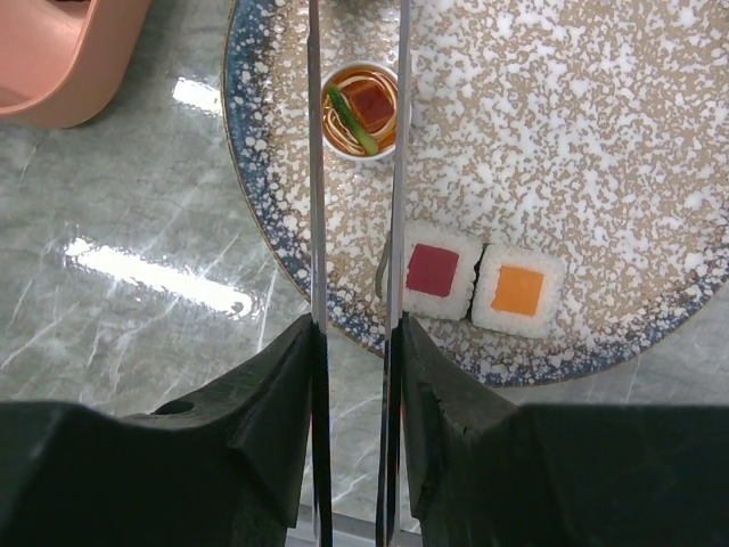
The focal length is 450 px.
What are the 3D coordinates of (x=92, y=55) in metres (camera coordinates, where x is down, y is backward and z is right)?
(-0.088, -0.180, -0.114)

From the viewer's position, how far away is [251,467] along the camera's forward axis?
6.2 cm

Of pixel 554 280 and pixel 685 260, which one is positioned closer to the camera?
pixel 554 280

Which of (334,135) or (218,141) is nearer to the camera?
(334,135)

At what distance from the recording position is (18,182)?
0.217 metres

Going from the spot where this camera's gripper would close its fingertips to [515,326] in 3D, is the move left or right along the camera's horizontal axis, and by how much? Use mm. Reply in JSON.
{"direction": "right", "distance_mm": 72}

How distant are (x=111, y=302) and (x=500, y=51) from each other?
0.231m

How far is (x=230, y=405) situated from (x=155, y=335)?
0.581 feet

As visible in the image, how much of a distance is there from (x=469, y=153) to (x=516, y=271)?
0.063 m

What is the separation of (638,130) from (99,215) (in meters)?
0.274

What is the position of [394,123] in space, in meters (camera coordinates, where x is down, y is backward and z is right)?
(-0.064, -0.196, 0.009)

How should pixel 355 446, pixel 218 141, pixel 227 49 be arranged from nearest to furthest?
pixel 227 49
pixel 218 141
pixel 355 446

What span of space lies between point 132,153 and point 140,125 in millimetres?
14

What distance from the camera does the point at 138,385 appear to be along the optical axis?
0.232m

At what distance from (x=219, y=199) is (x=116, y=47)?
0.253ft

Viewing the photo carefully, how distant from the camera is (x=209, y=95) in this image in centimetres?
21.8

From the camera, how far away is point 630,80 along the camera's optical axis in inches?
8.73

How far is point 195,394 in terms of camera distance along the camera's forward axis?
0.274 ft

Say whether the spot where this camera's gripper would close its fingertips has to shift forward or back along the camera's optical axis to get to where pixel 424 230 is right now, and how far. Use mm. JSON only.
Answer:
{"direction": "forward", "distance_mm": 49}

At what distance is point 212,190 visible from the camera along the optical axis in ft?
0.733

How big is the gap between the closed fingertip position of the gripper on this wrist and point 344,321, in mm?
64

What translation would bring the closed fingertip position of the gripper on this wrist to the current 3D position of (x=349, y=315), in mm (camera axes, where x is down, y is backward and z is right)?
(3, -66, -6)

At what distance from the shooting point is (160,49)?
0.214 m

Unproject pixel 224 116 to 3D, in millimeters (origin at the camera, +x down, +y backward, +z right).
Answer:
(-68, -197, -66)

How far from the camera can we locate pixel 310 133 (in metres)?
0.207

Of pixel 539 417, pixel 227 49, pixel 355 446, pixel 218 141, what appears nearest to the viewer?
pixel 539 417

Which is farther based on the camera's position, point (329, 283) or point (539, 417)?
point (329, 283)
